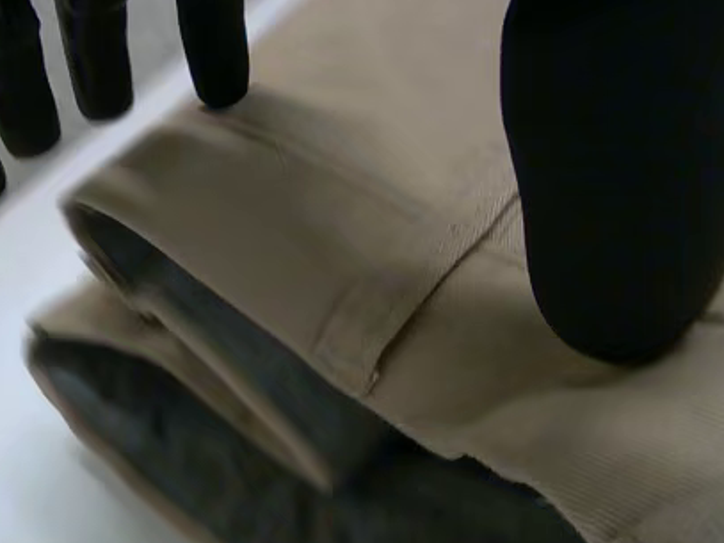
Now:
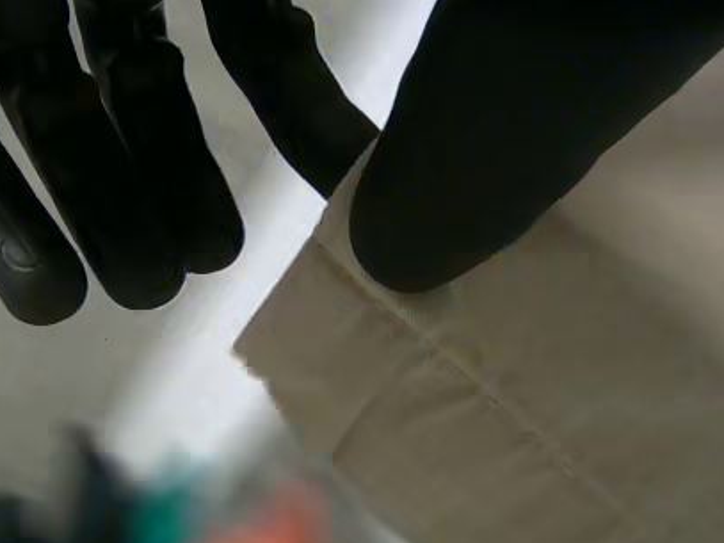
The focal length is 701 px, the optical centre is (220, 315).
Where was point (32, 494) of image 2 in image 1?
out of view
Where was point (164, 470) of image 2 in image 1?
out of view
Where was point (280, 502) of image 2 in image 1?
out of view
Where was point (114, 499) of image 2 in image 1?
out of view
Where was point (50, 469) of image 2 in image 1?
out of view
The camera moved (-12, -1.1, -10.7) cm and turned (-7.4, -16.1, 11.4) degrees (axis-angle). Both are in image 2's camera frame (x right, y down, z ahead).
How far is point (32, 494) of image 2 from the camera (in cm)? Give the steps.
In image 1: out of view, so can't triangulate
Estimated depth ≈ 65.2 cm
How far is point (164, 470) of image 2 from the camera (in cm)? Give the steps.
In image 1: out of view, so can't triangulate
Estimated depth ≈ 60.6 cm
